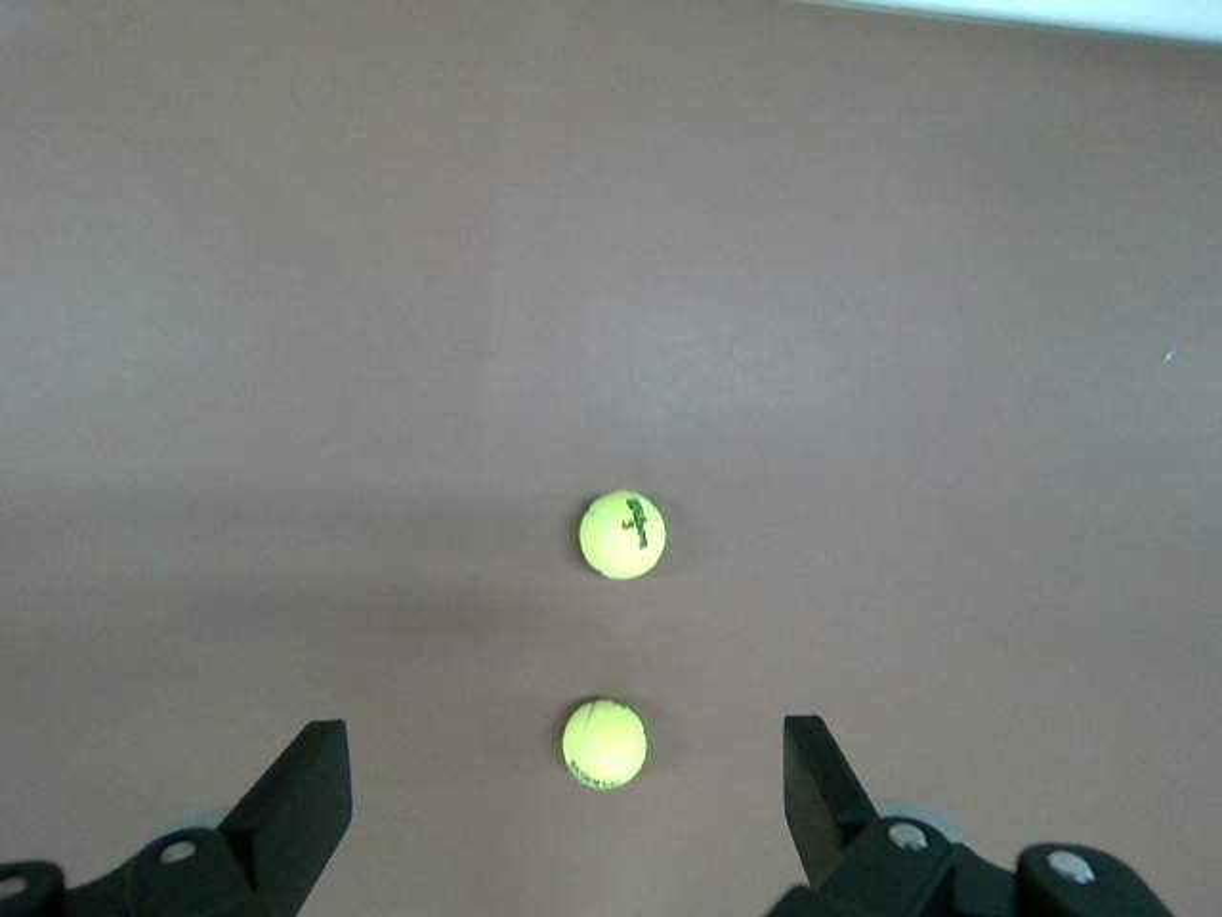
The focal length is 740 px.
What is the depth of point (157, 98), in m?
0.58
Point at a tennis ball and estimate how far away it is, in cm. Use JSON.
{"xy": [604, 744], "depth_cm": 57.2}
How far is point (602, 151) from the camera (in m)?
0.60
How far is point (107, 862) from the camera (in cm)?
61.0
